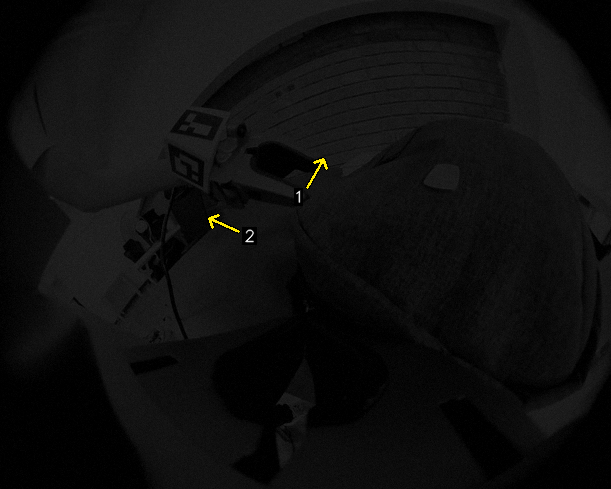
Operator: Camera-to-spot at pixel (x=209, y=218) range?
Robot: 51.4 in or so.
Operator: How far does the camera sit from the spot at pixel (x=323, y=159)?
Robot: The depth is 26.5 in.
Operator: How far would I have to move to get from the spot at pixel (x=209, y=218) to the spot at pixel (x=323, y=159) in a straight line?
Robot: I'd say 49.6 in.
